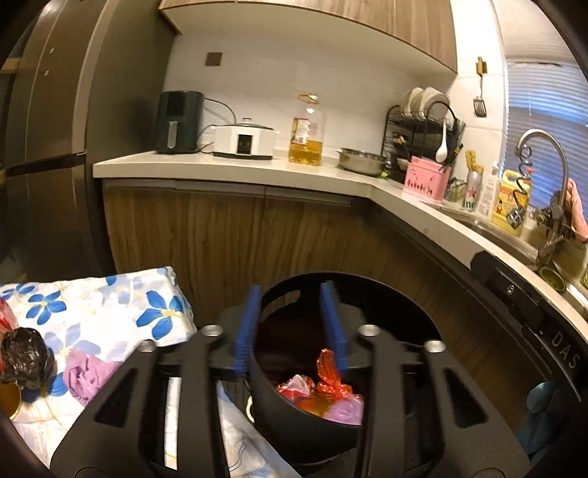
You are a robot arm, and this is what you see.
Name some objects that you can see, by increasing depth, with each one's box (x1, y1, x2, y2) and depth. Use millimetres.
- red plastic bag: [316, 349, 354, 402]; 332 mm
- pink utensil box: [403, 156, 451, 204]; 643 mm
- black air fryer: [155, 91, 205, 154]; 800 mm
- white slow cooker: [213, 118, 276, 160]; 815 mm
- plastic oil bottle: [288, 93, 326, 165]; 953 mm
- metal pot: [338, 148, 386, 176]; 1000 mm
- black dish rack: [381, 101, 466, 183]; 1021 mm

